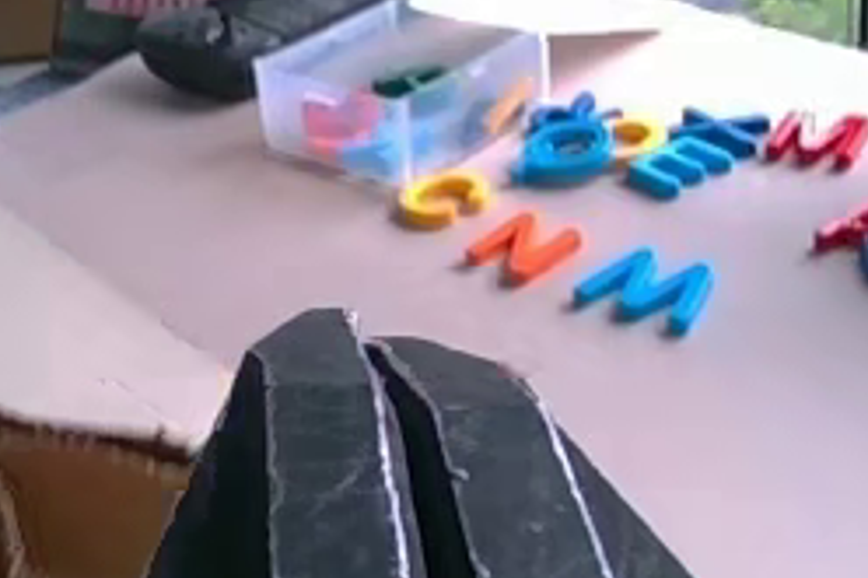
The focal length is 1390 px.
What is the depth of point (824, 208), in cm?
58.4
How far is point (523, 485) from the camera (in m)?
0.072
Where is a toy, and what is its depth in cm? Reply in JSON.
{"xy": [449, 194], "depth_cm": 65.3}
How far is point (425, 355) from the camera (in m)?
0.084
